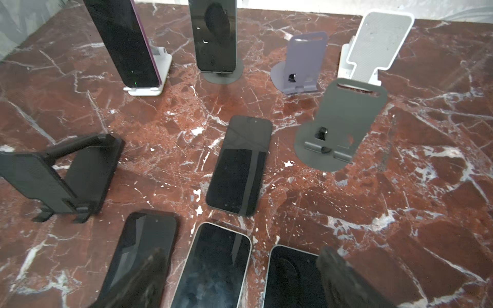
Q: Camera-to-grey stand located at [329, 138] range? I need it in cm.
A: 21.6
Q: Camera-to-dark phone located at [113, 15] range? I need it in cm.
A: 25.3
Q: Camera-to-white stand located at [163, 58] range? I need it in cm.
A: 36.9
